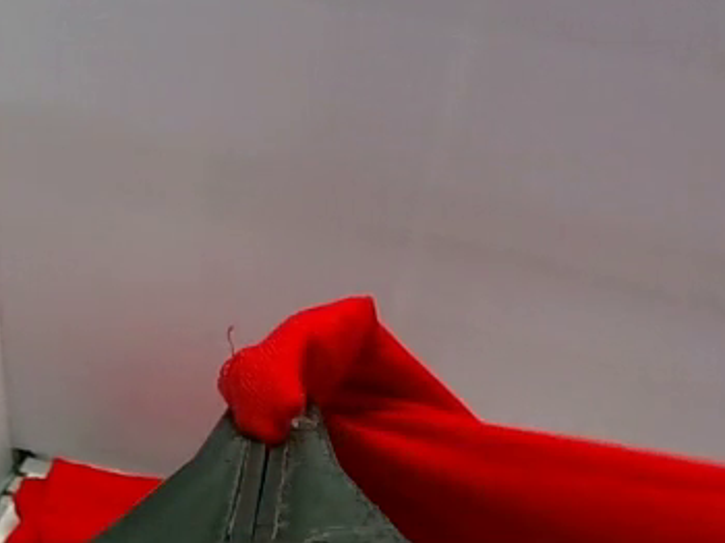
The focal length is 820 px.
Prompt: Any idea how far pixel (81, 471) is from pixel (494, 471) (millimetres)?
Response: 705 millimetres

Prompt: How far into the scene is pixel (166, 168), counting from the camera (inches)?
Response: 27.0 inches

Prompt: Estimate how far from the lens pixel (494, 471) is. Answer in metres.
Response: 0.143 metres

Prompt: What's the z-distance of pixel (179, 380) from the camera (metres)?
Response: 0.786 metres

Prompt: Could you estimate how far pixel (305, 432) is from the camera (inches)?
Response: 4.7 inches

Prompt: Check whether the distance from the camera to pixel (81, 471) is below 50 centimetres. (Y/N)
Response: N

